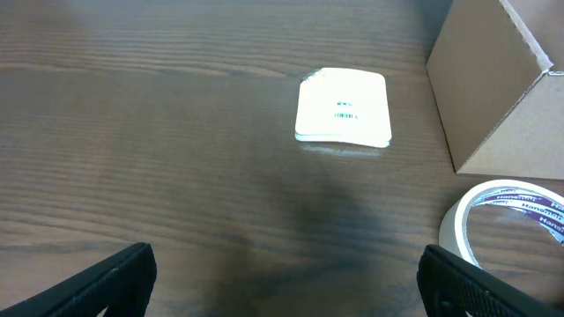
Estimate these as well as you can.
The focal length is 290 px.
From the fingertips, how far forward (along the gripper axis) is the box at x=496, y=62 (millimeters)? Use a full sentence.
For the fingertips to be even with the box at x=496, y=62, the arm must advance 117 millimeters.

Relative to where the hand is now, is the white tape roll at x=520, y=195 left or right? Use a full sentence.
Aligning the TCP with the white tape roll at x=520, y=195 requires a shift to the right.

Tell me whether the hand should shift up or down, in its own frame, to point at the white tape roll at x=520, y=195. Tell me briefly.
Go down.

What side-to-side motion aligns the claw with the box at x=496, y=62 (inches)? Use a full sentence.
The horizontal offset in the image from the tool tip to the box at x=496, y=62 is 5.3 inches right.

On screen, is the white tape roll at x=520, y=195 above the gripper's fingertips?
Yes.

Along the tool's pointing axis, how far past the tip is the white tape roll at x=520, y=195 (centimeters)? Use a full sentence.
Counting only the direction the gripper points, the white tape roll at x=520, y=195 is ahead of the jaw tips by 9.1 centimeters.

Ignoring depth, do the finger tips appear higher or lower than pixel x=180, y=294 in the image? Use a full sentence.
The finger tips are higher in the image.

